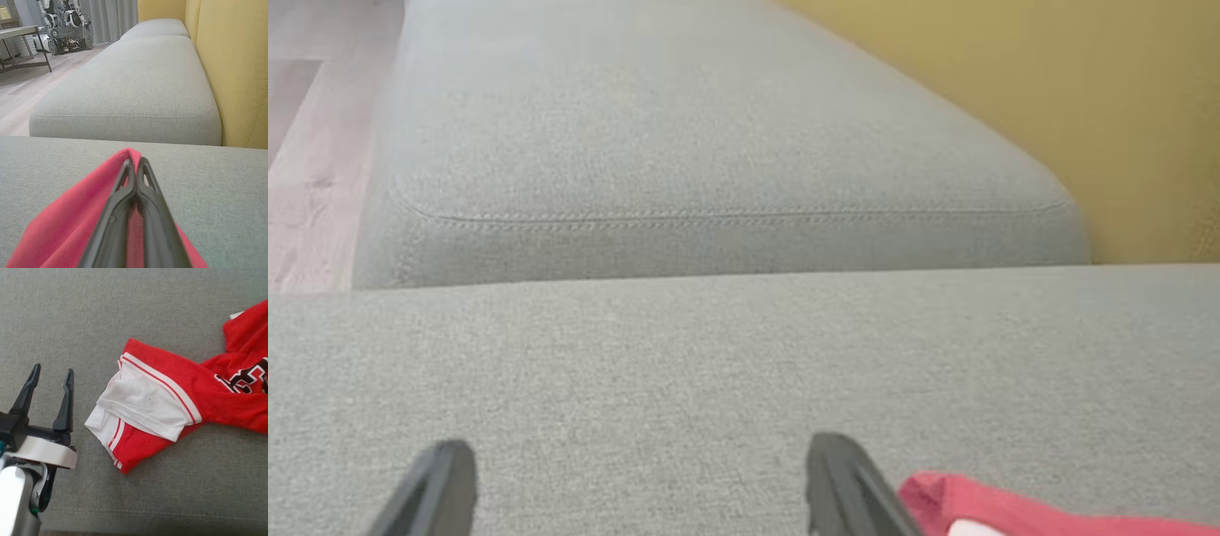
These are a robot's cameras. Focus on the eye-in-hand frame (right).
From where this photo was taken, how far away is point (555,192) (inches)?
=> 22.7 inches
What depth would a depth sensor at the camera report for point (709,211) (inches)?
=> 23.5 inches
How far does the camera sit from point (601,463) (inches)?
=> 10.3 inches
